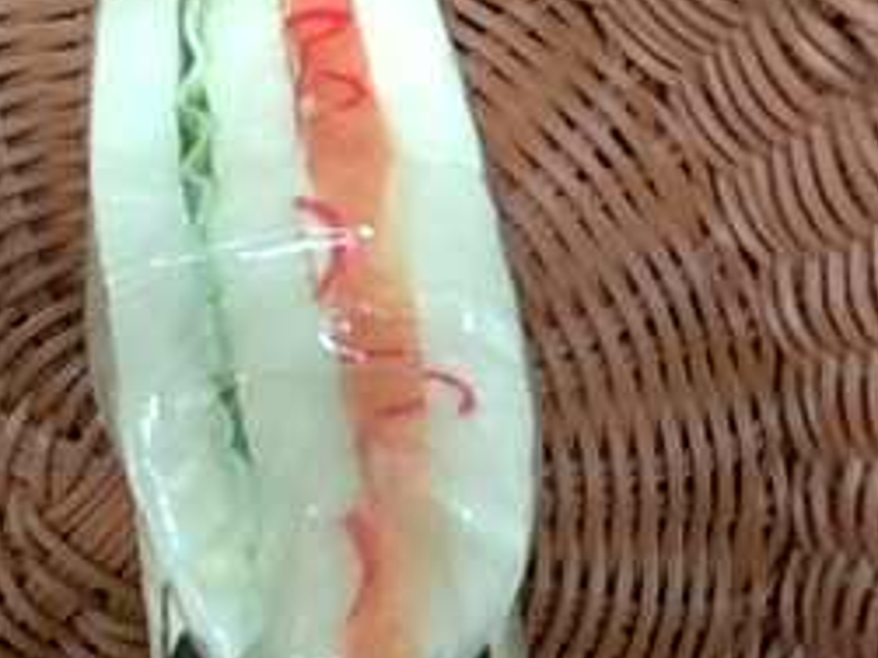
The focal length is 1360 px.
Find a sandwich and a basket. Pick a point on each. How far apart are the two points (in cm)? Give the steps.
Sandwich: pixel (309, 428), depth ≈ 15.3 cm
Basket: pixel (781, 253), depth ≈ 22.7 cm
Offset in the image plane ≈ 7.5 cm
Depth offset = 22.7 - 15.3 = 7.4 cm
Straight-line distance = sqrt(offset in the image plane^2 + depth offset^2) = sqrt(7.5^2 + 7.4^2) = 10.5 cm
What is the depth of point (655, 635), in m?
0.242
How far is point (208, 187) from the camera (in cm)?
16.5
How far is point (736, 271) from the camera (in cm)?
23.5
